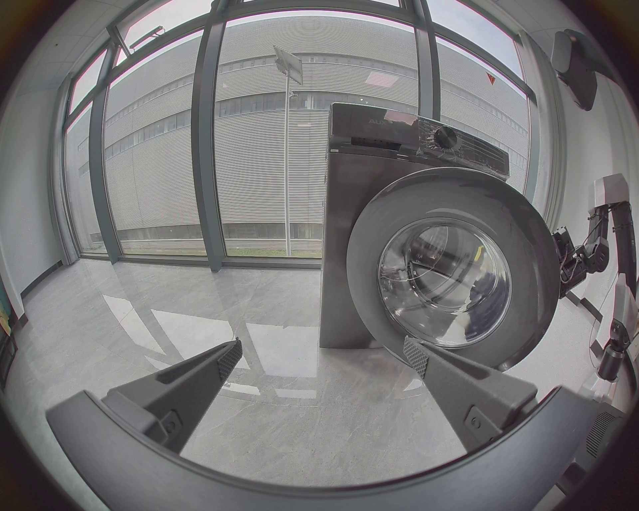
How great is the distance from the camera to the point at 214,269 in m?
1.201

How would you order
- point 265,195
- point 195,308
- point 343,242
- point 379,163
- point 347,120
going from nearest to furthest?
point 347,120 → point 379,163 → point 343,242 → point 195,308 → point 265,195

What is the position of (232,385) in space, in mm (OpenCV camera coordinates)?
(-318, 478, 500)

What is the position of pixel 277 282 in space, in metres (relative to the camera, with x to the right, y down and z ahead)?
(-0.276, 0.181, 1.128)

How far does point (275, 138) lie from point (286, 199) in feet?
1.350

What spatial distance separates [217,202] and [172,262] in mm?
723

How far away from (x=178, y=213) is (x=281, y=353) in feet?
4.306

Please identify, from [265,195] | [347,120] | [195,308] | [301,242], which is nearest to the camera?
[347,120]

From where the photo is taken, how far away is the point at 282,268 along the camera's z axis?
1.292 metres

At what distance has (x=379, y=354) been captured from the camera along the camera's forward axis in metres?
0.652

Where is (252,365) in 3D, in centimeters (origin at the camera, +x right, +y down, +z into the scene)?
(-26.1, 43.6, 58.9)

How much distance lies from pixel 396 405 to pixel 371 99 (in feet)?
5.120

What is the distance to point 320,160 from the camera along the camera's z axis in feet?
3.371

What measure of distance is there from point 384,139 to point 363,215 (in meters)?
0.187

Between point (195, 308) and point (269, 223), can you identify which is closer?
point (195, 308)

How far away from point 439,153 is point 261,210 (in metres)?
1.094

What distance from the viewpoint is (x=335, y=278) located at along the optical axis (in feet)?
1.676

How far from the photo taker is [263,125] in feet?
3.024

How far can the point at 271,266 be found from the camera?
1.283 m

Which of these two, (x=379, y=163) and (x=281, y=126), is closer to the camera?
(x=379, y=163)

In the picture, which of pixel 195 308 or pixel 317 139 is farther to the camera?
pixel 317 139

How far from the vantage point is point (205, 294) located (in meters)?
0.953

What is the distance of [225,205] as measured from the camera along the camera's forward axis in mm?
1147
